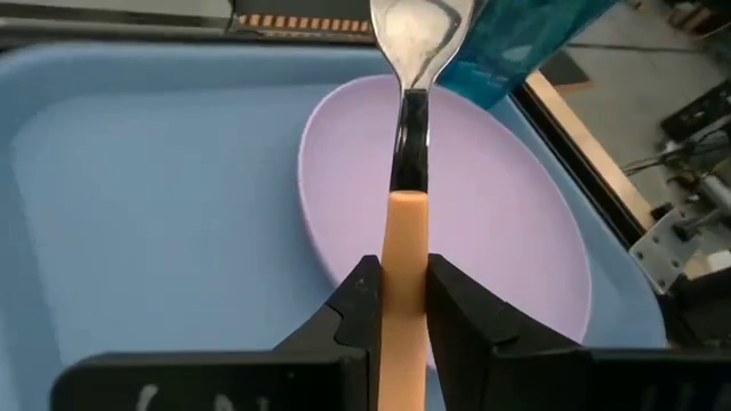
Query: In the camera image, does the cup at (515, 41) fail to be on the gripper's right?
A: yes B: no
Result: B: no
Query: The cup at (515, 41) would vanish from the frame earliest under a pan in which direction, left or right?
A: left B: right
Result: A: left
Query: If a horizontal line sweeps down the photo from its top edge, which would it touch first, the cup at (515, 41) or the orange-handled fork at (408, 136)?
A: the orange-handled fork B: the cup
Result: B: the cup
